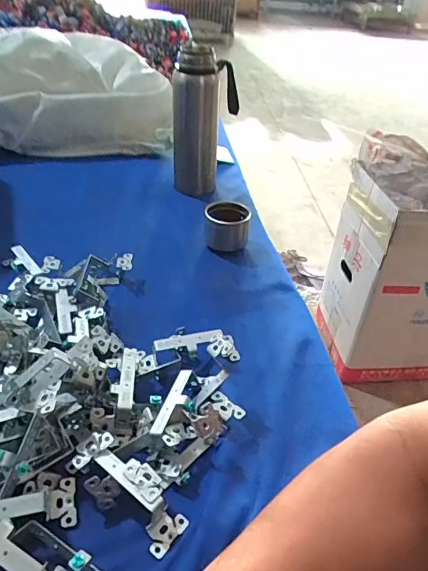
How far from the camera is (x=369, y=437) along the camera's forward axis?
307mm

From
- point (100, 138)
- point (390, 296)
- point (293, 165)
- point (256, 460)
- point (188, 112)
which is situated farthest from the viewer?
point (293, 165)

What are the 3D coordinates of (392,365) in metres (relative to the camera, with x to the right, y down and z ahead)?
(0.481, 0.216, 1.161)

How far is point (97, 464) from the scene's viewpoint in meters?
0.324

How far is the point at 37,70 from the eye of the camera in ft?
2.606

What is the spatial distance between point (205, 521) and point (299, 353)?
0.198 m

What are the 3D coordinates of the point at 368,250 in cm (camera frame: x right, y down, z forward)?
(36.7, -8.3, 102.7)

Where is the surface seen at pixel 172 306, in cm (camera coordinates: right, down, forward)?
(-5.0, 2.5, 51.6)

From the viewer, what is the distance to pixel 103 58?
2.757 feet

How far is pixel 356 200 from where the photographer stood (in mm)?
1083

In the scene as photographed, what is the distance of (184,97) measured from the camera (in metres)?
0.649

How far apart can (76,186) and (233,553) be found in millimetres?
648

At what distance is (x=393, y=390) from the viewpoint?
1186 mm

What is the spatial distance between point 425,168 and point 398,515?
1028mm

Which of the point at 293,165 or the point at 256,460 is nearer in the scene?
the point at 256,460

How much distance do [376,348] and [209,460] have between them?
0.880 meters

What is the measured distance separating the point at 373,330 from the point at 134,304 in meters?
0.772

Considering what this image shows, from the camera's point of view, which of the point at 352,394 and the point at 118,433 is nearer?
the point at 118,433

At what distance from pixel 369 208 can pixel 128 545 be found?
88.1cm

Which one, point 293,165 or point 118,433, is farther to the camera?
point 293,165

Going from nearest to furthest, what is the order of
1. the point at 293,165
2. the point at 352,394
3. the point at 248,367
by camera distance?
the point at 248,367, the point at 352,394, the point at 293,165

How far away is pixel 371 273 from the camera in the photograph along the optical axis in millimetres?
1021

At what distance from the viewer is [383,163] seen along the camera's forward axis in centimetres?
110.7
